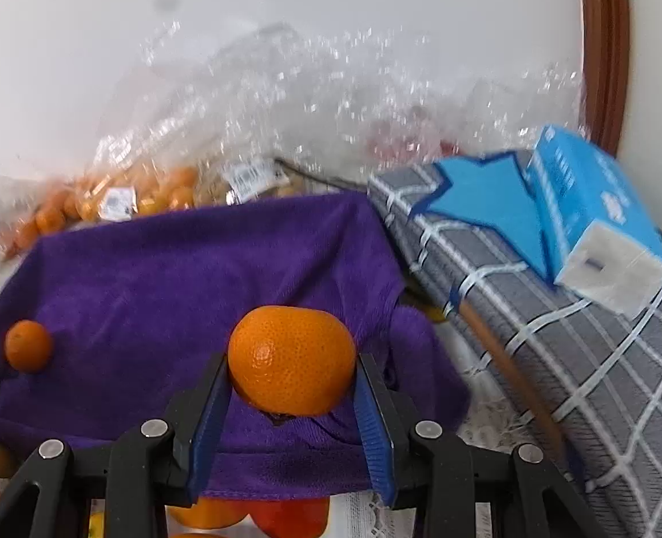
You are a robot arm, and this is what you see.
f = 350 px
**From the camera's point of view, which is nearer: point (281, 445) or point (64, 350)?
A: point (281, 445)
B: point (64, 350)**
A

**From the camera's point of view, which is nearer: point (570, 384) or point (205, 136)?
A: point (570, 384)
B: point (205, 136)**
A

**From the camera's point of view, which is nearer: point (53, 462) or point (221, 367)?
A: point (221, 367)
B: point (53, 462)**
B

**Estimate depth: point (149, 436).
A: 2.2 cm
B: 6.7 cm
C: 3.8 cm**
B

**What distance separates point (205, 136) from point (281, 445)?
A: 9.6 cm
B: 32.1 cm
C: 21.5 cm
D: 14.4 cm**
B

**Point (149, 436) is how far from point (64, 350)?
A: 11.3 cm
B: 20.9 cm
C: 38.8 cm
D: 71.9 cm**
B

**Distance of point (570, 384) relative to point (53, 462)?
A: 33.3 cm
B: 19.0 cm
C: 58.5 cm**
B

